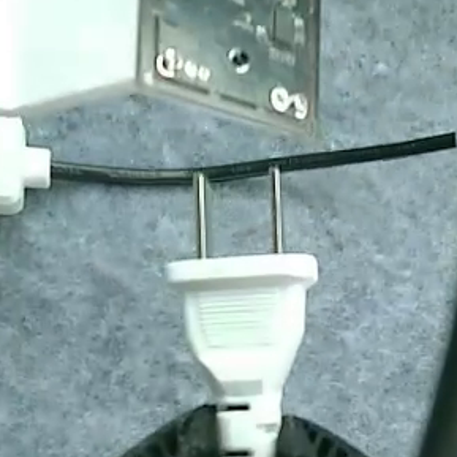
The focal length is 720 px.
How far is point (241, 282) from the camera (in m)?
0.121
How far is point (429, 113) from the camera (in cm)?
26.7
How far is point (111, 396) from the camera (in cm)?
22.4
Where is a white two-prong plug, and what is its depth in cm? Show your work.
Pixel: (245, 302)
Endpoints: (191, 346), (304, 316)
Size in pixels = sqrt((304 - 191)^2 + (346 - 316)^2) = 117 px
Real size: about 2.0 cm
Depth = focal length * real size / size in pixels = 720 * 2.0 / 117 = 12.3 cm
